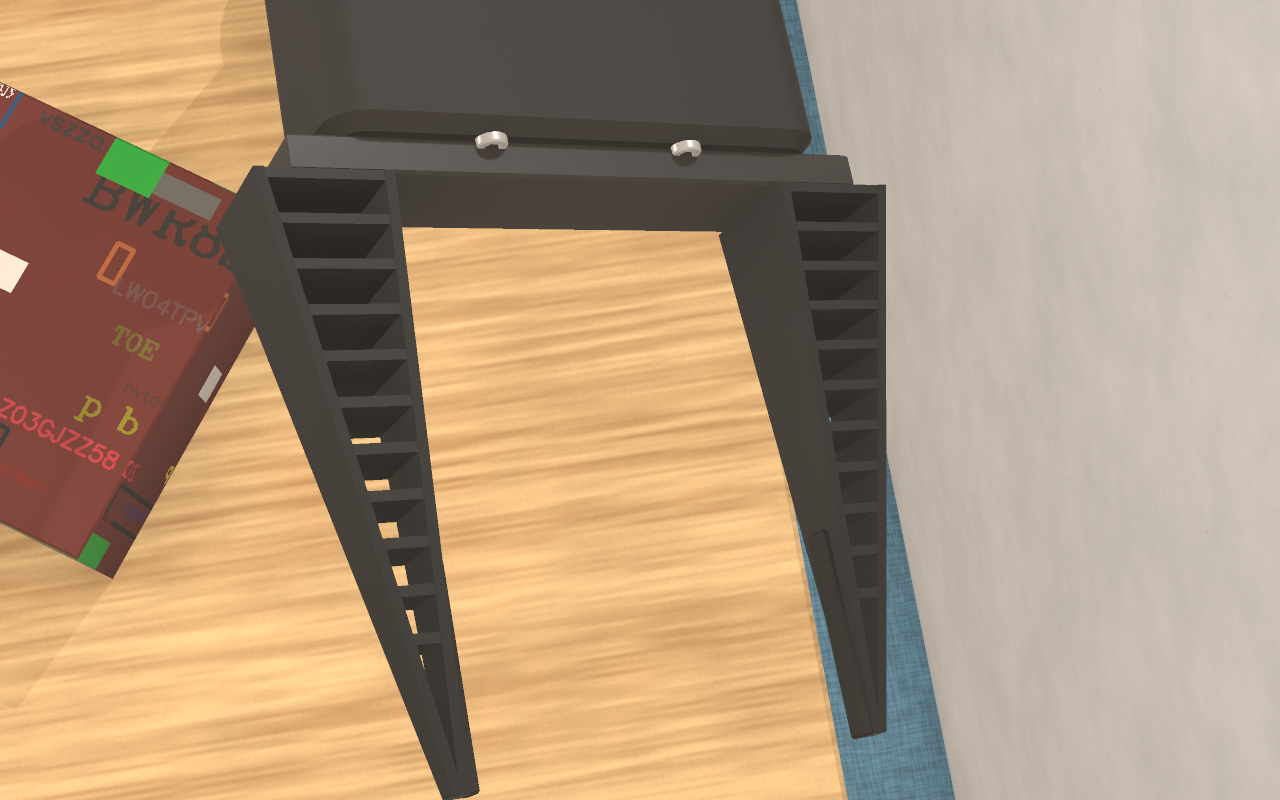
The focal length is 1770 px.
By my estimate, the point at column 401, row 437 is 25.6 centimetres from the camera.
Ranking the point at column 797, row 7 and the point at column 514, row 237 by depth, the farther comes out as the point at column 797, row 7.
The camera is separated from the point at column 279, row 12 by 27.4 centimetres.
The depth at the point at column 1024, row 714 is 98.7 centimetres.
